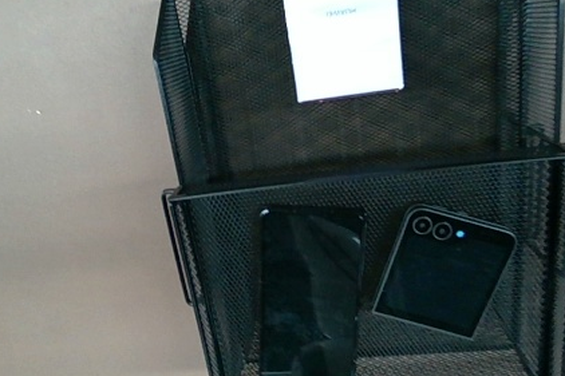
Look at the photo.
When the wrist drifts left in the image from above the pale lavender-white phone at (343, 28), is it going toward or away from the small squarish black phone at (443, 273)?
away from
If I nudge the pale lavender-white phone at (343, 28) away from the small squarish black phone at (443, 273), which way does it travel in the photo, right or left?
left
